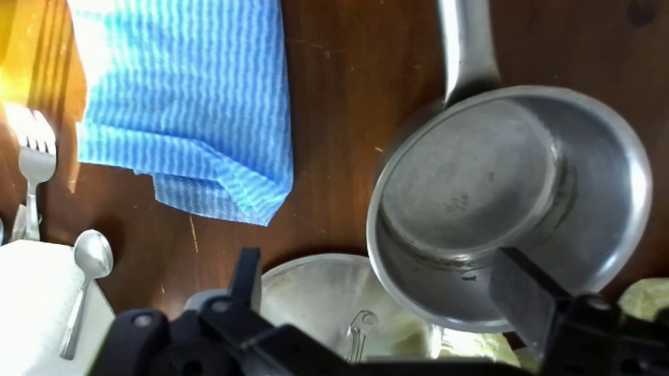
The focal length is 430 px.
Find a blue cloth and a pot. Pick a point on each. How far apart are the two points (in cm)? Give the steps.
Blue cloth: pixel (188, 99), depth ≈ 29.7 cm
Pot: pixel (505, 198), depth ≈ 31.8 cm
Offset across the image ≈ 23.8 cm
Depth offset = 31.8 − 29.7 = 2.1 cm
Distance = √(offset across the image² + depth offset²) = √(23.8² + 2.1²) = 23.9 cm
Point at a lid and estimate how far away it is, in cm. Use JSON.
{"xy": [311, 301], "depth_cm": 36.5}
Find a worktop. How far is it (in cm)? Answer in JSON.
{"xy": [332, 134], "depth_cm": 31.1}
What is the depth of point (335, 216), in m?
0.338
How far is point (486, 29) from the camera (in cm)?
20.7
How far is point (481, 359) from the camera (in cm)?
9.9
